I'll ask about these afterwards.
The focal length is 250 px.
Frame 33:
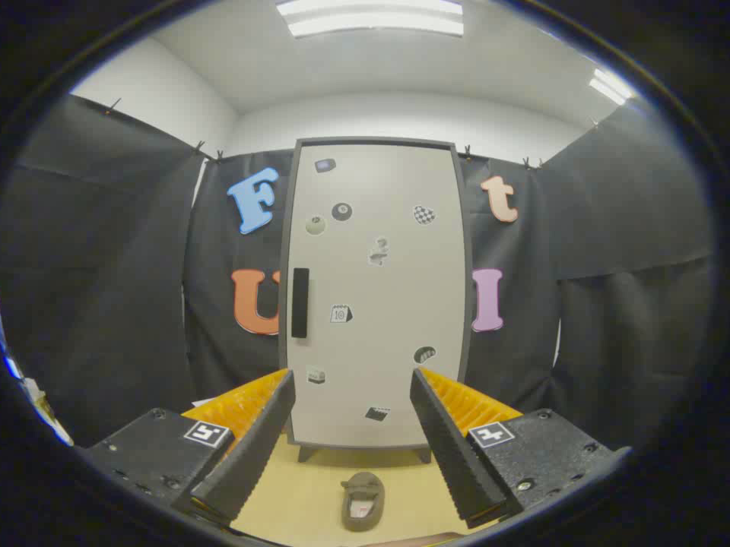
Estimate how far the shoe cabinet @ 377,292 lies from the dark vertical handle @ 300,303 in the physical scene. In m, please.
Roughly 0.150 m
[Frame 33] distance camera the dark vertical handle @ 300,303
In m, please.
Roughly 0.455 m
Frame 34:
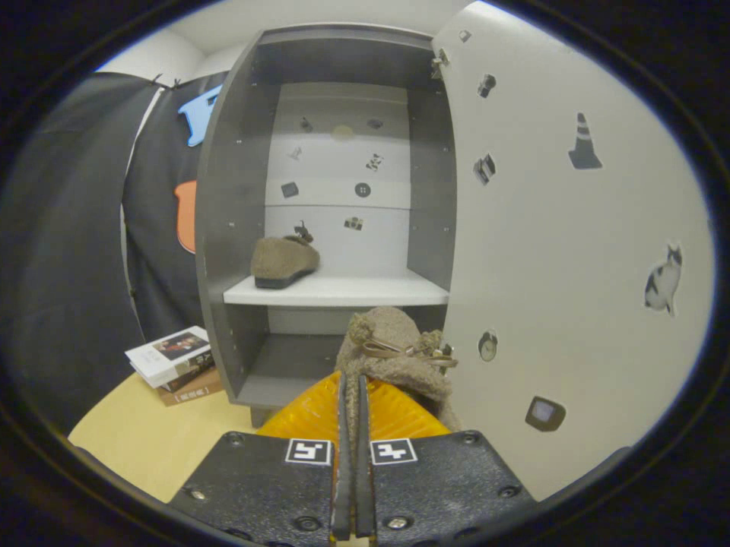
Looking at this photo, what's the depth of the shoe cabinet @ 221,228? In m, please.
Roughly 0.307 m
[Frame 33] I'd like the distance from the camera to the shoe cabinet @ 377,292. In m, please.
Roughly 0.484 m
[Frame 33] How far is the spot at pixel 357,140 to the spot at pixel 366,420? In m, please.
Roughly 0.758 m
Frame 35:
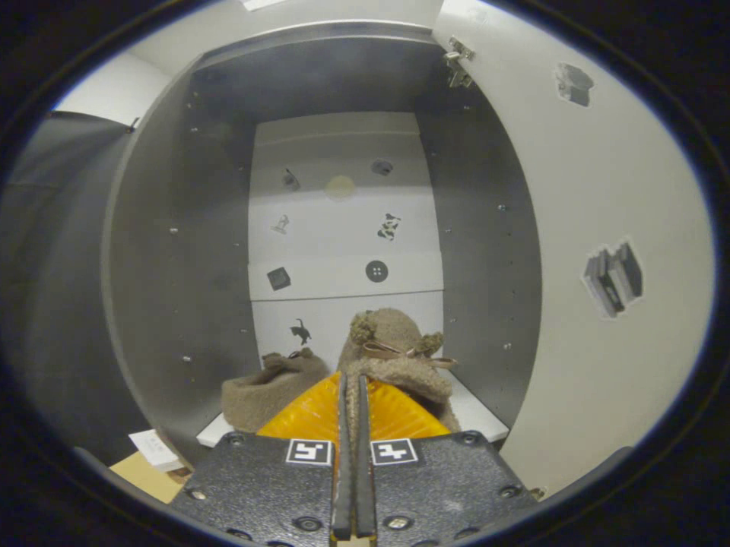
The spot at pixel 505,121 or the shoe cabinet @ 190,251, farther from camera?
The shoe cabinet @ 190,251
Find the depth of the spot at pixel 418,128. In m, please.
Roughly 0.426 m
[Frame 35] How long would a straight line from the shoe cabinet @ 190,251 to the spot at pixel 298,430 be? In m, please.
Roughly 0.262 m
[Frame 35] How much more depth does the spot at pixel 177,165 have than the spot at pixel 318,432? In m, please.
Roughly 0.120 m
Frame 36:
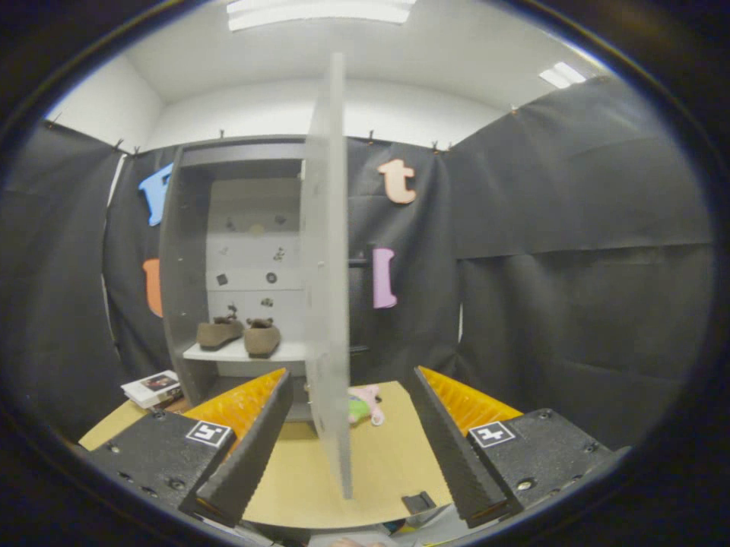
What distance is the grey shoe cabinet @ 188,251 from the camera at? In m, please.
Roughly 0.566 m
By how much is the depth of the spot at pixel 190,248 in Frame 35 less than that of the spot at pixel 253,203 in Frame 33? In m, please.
0.854 m
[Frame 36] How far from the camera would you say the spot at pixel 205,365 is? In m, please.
Roughly 0.608 m
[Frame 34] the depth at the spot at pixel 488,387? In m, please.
Roughly 0.221 m
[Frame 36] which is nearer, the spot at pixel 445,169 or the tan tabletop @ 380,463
The tan tabletop @ 380,463
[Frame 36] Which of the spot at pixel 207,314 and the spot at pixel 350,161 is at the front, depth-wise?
The spot at pixel 207,314
